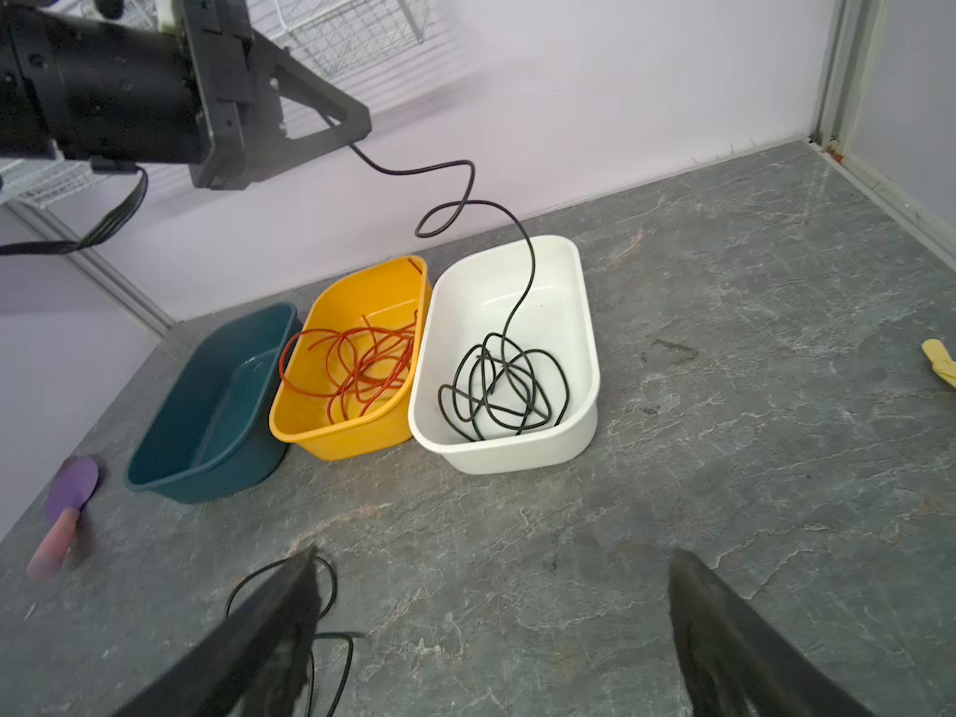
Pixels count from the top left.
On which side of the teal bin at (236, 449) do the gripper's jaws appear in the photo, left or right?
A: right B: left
A: right
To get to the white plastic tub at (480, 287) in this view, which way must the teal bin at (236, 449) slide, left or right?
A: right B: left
A: right
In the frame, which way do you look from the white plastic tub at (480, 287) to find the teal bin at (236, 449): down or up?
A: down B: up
A: down
